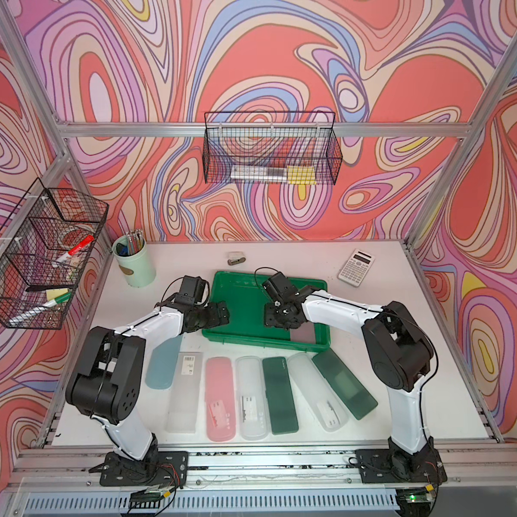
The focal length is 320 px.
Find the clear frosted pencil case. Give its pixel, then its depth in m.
(183, 414), 0.835 m
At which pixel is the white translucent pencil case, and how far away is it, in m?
(252, 419), 0.811 m
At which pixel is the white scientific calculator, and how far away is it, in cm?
(357, 265), 114.1 cm
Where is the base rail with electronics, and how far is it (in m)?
(222, 481), 0.735 m
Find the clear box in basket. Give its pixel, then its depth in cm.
(276, 173), 83.4 cm
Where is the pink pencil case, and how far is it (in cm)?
(220, 371), 90.6 cm
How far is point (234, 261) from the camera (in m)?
1.167
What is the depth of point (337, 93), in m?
0.868
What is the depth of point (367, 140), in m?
0.969
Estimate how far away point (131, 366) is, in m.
0.480
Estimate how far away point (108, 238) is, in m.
1.215
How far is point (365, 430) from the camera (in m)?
0.819
